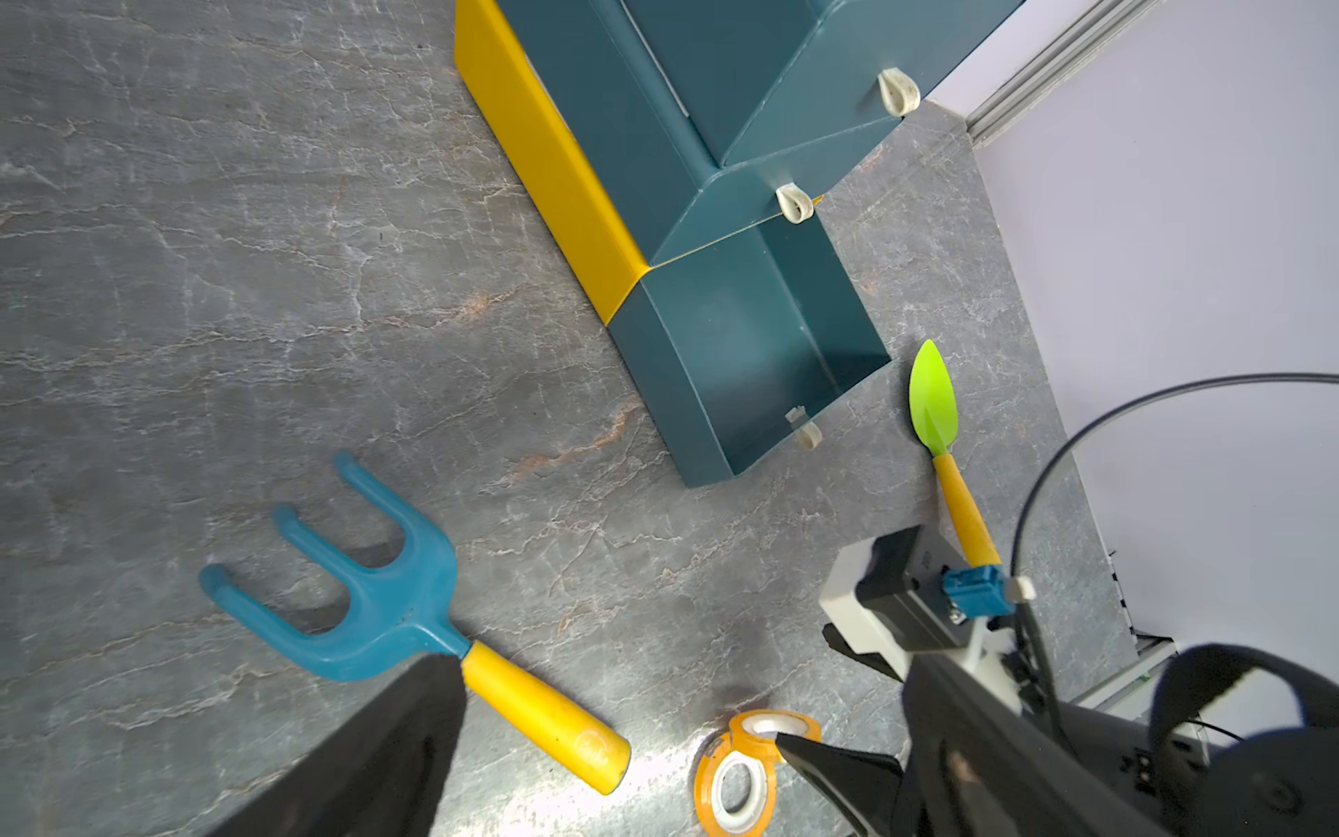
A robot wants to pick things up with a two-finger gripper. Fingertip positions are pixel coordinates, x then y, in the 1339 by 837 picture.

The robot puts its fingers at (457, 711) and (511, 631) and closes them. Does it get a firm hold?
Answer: Yes

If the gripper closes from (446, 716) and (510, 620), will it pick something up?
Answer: Yes

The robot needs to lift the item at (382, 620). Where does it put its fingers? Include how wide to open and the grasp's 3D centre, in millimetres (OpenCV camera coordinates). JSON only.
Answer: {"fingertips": [[429, 677], [481, 610]], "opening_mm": 35, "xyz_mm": [-112, 110, 240]}

